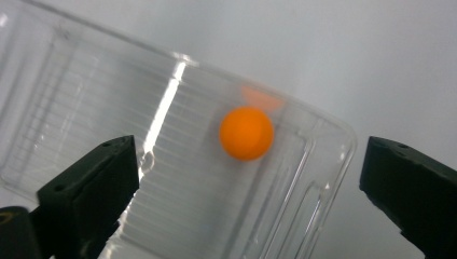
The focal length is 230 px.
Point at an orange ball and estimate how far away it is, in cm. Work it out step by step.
Position in the image: (246, 132)
Edge pixels: (220, 133), (273, 133)
Size in pixels = 273 − 220 = 53 px
Real size ≈ 3.8 cm
Depth = focal length × real size / size in pixels = 230 × 3.8 / 53 = 16.5 cm
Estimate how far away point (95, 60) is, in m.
0.21
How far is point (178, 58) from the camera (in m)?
0.21
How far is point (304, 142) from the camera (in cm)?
20.1
